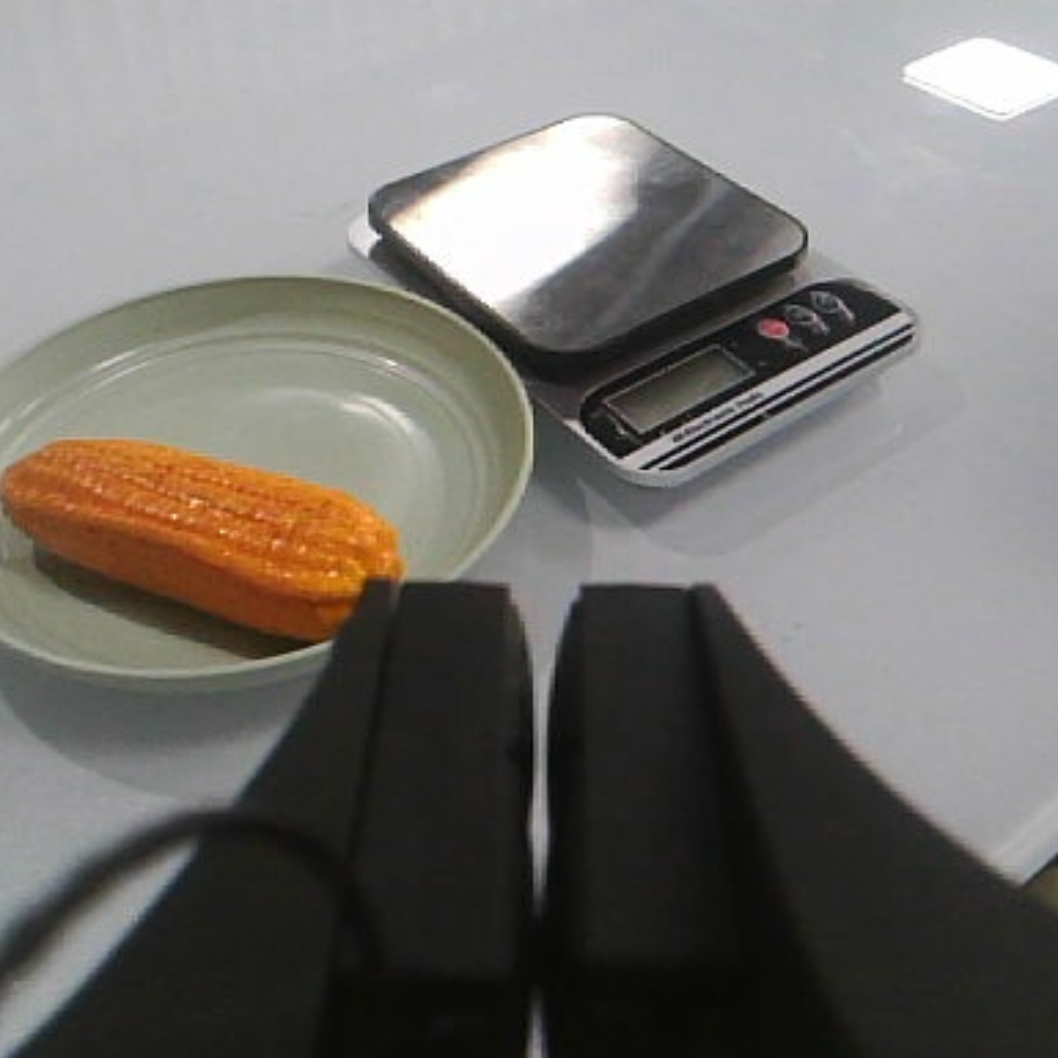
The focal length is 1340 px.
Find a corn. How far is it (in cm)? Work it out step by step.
Location: (199, 534)
Endpoints: (178, 602), (220, 460)
Size in pixels = √((220 - 178)² + (602 - 460)²) = 148 px
True size ≈ 4.4 cm
Depth = focal length × true size / size in pixels = 1340 × 4.4 / 148 = 39.8 cm
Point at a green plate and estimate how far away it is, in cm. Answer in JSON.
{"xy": [443, 410], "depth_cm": 48.6}
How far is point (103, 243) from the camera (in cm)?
59.8
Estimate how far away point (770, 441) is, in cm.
48.9
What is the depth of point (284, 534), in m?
0.39
